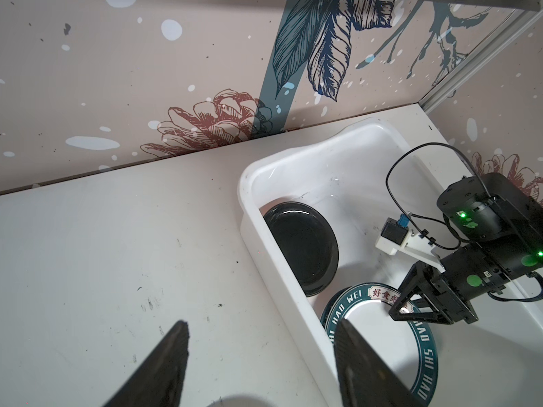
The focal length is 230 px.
### For pixel (18, 299) and pixel (419, 87), whose distance to the camera is larger?
pixel (419, 87)

### What's the length of the vector from pixel (482, 128) to pixel (22, 305)? Answer in inches. Leave out the unit.
42.1

### Please compute the straight-line distance between pixel (62, 136) and pixel (419, 87). Answer in inches. Leave out the unit.
34.1

### camera to pixel (380, 246) longer than camera to pixel (112, 73)? Reply YES or NO.
YES

### Range to pixel (22, 305)? Answer in inches. Leave out the unit.
10.8

### Of the two, pixel (62, 136) and pixel (482, 128), which is closest to the camera?
pixel (62, 136)

